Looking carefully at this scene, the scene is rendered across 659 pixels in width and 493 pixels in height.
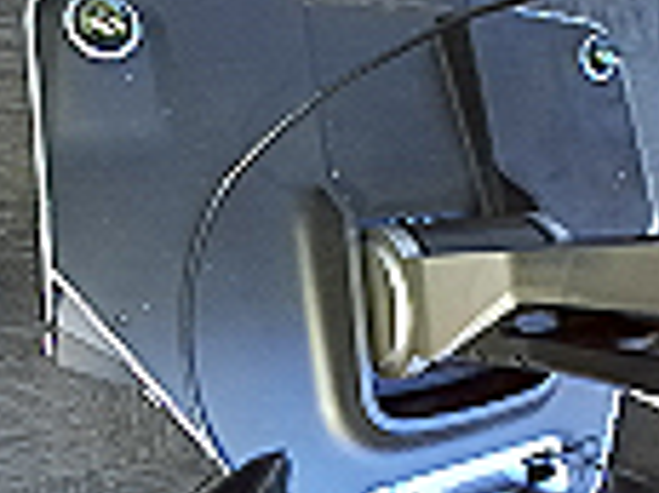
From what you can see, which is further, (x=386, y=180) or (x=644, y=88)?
(x=644, y=88)

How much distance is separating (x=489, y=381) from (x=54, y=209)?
0.423 m

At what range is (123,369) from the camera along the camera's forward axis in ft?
1.368

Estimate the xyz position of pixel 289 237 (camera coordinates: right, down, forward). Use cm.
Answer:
(-3.4, -0.7, 44.7)

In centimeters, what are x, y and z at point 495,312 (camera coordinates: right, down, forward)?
(10.3, 4.1, 31.4)

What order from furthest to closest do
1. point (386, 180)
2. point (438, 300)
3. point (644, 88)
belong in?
point (644, 88), point (386, 180), point (438, 300)

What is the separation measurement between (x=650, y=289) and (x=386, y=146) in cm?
34.6

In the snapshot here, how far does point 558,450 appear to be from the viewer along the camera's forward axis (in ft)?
1.682

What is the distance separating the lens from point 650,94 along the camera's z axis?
104.2 cm

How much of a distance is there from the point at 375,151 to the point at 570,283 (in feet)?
0.978

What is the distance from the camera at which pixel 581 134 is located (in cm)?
60.4

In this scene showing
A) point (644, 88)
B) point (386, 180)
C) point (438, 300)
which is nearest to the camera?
point (438, 300)

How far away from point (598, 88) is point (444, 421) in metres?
0.458

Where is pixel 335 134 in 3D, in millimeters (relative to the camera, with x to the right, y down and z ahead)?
(6, -112, 519)

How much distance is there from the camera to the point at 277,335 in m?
0.429

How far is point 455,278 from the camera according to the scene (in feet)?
1.122

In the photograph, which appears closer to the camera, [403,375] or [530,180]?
[403,375]

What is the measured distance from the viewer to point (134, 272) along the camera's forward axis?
0.400 meters

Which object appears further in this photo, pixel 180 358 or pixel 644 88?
pixel 644 88

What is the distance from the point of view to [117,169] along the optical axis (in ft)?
1.342

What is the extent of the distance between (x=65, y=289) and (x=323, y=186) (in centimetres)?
22.3

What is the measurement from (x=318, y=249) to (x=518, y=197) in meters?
0.241

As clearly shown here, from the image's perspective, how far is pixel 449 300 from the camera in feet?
1.144
